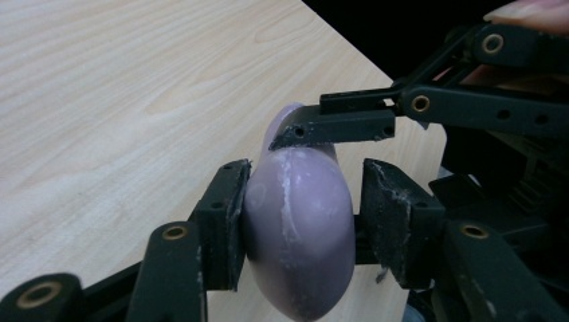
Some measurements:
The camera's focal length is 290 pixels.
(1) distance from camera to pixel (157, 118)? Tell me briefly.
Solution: Roughly 8.7 inches.
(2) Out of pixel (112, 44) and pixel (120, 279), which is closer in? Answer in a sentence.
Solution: The nearer one is pixel (120, 279).
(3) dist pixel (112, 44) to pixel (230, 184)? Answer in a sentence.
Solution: It's about 8.6 inches.
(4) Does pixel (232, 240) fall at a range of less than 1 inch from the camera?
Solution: no
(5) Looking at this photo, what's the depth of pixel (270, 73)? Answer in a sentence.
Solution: Pixel (270, 73) sits about 11.8 inches away.
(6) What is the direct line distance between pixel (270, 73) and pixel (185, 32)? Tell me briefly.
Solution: Looks like 3.5 inches.
